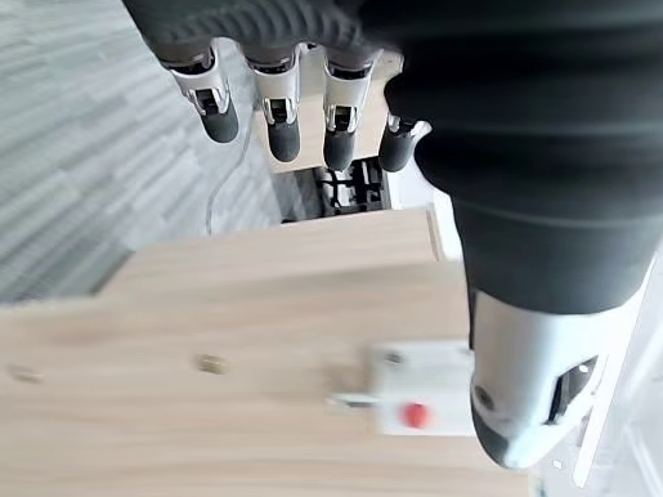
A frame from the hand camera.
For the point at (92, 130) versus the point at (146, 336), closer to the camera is the point at (146, 336).
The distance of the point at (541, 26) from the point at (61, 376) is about 20.6 centimetres.
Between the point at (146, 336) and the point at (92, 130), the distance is 100.4 centimetres.
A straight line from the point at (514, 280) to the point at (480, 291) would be 0.8 centimetres long.
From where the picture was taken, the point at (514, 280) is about 6.7 centimetres away.
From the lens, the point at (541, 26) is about 4.8 centimetres away.
